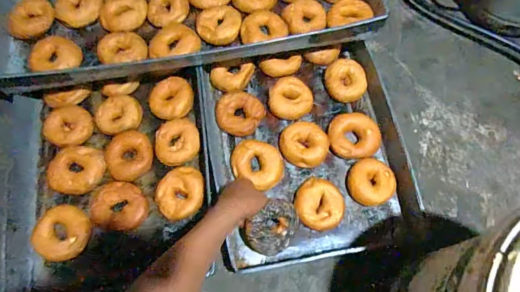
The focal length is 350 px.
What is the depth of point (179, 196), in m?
0.673
